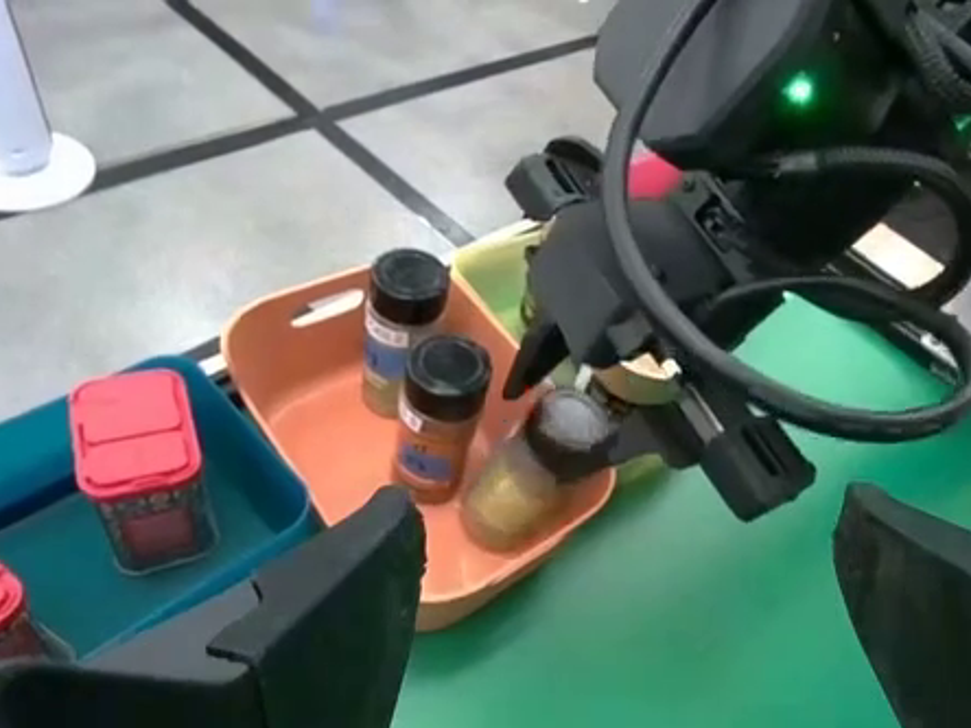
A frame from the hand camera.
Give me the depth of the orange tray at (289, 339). 42.2 centimetres.
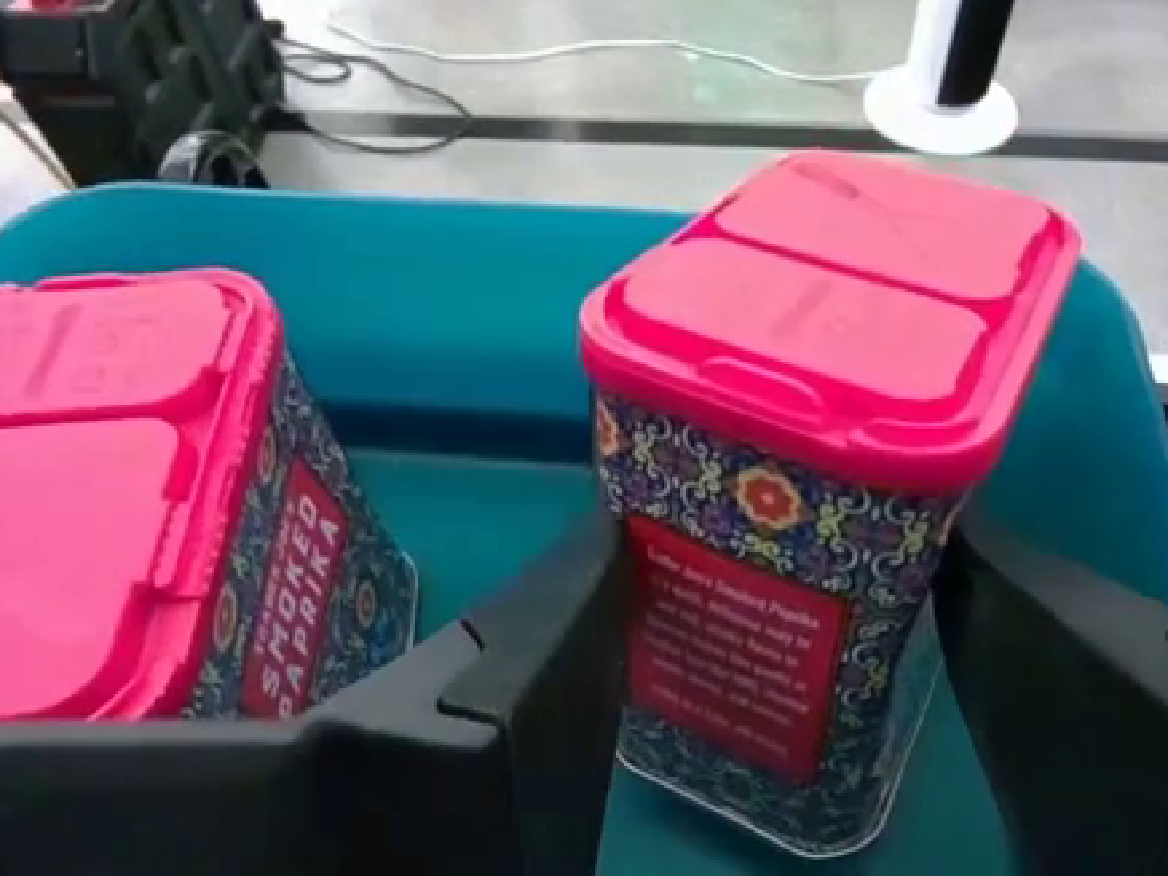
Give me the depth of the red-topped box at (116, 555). 8.8 centimetres.
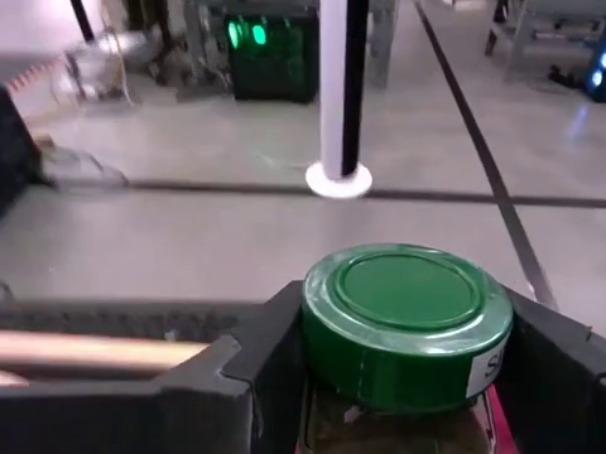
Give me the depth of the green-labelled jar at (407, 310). 8.3 centimetres.
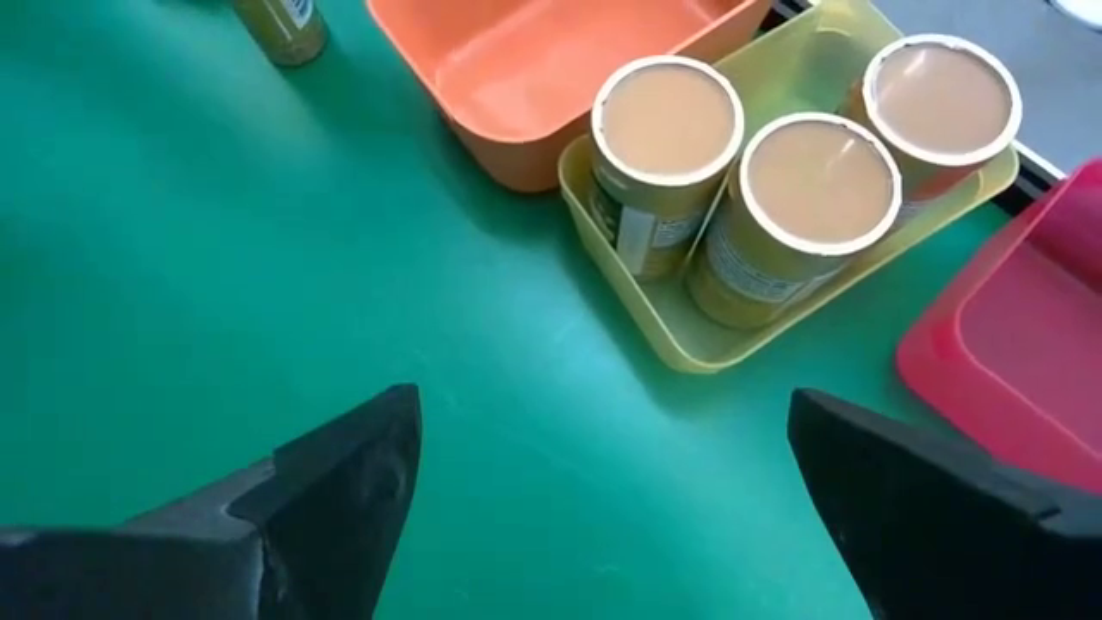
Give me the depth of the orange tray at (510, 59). 35.7 centimetres.
